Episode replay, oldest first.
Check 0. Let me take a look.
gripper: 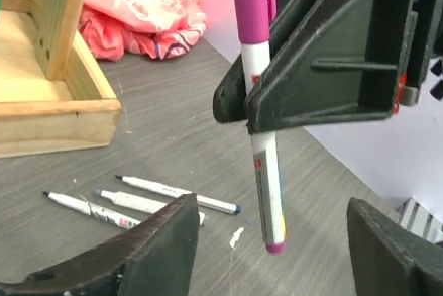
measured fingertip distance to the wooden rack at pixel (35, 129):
0.281 m.
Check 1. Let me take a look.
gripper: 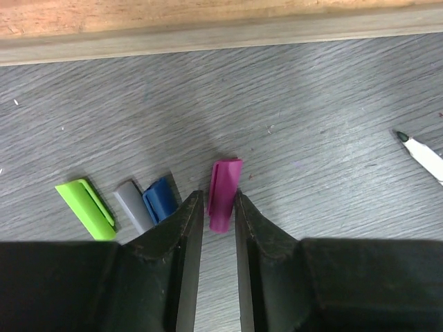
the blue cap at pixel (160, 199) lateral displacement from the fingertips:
Left: 0.030 m.
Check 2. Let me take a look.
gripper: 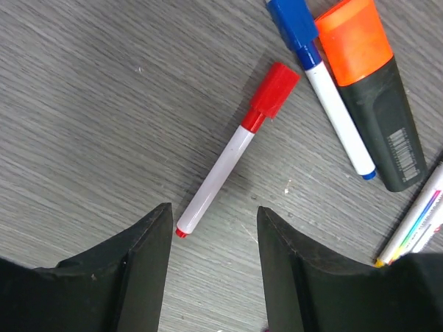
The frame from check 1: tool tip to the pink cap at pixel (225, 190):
0.010 m.
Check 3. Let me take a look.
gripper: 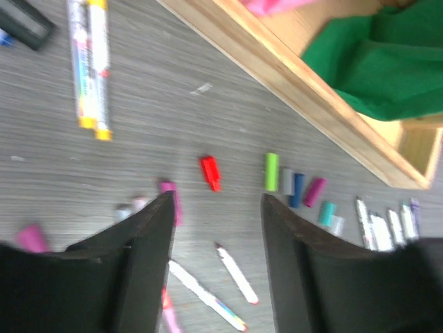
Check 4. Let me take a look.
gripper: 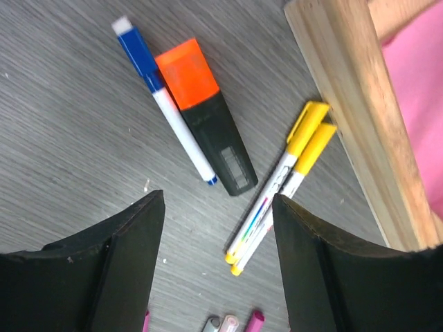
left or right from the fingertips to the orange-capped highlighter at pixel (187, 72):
Left.
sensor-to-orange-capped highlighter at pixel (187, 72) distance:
0.151 m.
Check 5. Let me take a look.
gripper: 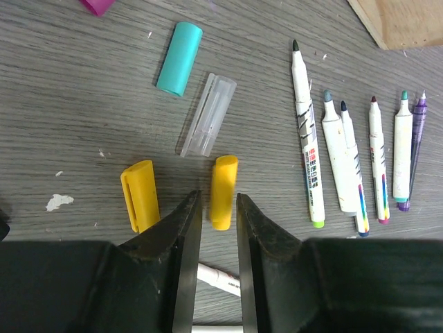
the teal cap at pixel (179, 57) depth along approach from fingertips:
0.029 m.
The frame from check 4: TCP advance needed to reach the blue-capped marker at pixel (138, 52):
0.058 m.
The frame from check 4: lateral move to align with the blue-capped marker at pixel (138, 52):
Left: 0.043 m.
